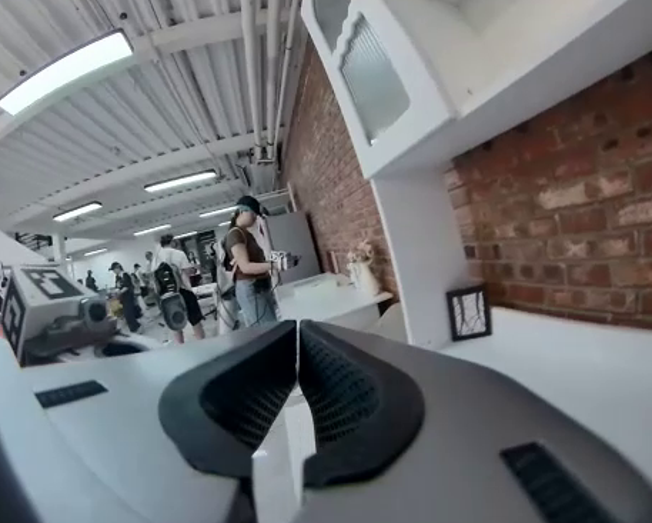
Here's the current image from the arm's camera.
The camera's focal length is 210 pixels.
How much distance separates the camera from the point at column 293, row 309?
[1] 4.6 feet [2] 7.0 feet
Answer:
[1] 4.6 feet
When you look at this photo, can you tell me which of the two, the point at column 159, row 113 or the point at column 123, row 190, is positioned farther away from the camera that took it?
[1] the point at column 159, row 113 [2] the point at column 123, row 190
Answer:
[2] the point at column 123, row 190
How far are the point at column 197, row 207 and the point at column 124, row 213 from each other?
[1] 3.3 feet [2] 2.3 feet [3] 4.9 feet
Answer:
[3] 4.9 feet
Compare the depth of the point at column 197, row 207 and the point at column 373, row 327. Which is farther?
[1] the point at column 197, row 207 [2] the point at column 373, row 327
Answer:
[1] the point at column 197, row 207
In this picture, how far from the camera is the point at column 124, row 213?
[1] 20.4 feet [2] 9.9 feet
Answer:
[2] 9.9 feet
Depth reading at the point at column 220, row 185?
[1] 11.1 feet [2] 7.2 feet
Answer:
[1] 11.1 feet
